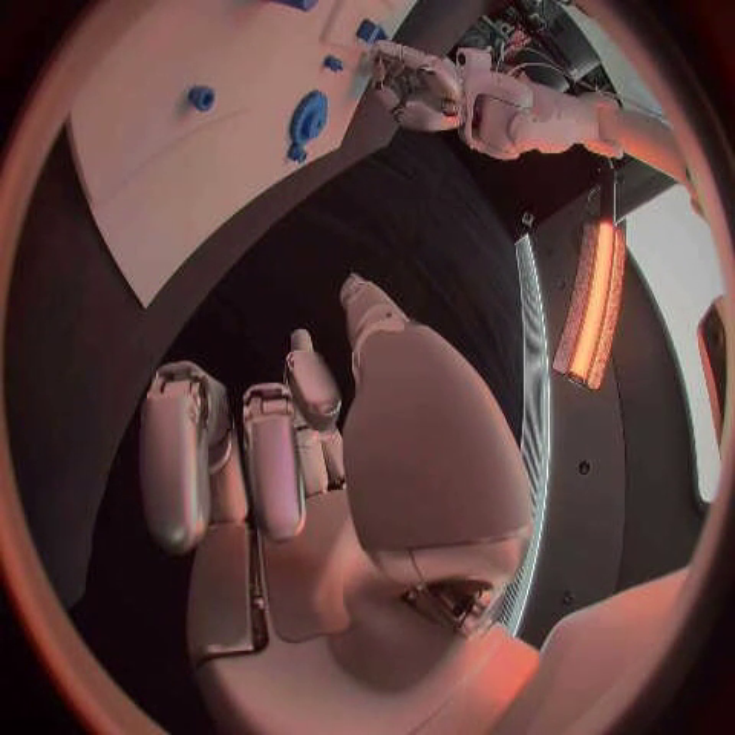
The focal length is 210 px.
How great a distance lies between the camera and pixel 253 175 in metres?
0.183

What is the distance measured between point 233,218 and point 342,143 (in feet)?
0.887

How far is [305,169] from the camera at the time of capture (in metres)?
0.287

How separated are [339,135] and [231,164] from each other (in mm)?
247

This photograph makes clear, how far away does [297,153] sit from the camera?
0.212 m

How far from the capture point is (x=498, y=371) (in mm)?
1380

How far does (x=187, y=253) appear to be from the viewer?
0.160 m

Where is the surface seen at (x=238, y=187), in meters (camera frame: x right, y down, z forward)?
(-0.141, -0.160, 0.174)

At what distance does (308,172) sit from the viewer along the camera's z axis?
0.304 meters

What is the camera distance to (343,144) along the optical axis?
0.335 metres

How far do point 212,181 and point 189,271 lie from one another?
9.9cm

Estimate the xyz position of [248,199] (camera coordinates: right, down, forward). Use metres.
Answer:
(-0.147, -0.169, 0.207)

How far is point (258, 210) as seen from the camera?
25.0cm

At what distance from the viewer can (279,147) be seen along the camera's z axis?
0.186m

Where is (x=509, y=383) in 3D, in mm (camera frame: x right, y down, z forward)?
(1221, 127, 1477)
